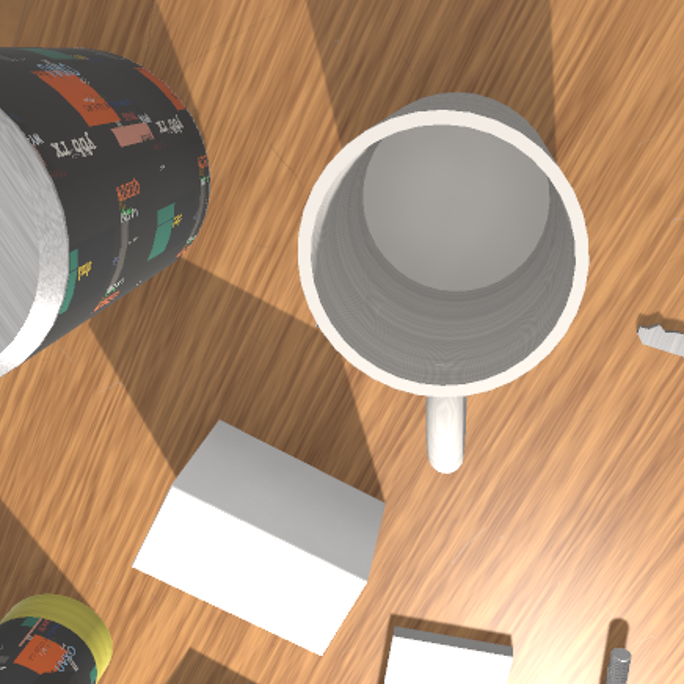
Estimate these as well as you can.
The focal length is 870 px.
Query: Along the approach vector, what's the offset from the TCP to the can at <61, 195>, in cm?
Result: Estimated 9.8 centimeters.
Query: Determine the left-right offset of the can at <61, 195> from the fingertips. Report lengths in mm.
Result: Roughly 80 millimeters to the left.
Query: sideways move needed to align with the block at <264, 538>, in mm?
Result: From here, 55 millimeters to the left.
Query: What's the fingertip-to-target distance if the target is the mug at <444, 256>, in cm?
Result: Distance is 18.7 centimeters.
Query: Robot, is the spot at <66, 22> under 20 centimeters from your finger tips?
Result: No
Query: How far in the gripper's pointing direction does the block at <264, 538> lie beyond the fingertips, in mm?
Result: Roughly 130 millimeters ahead of the tips.
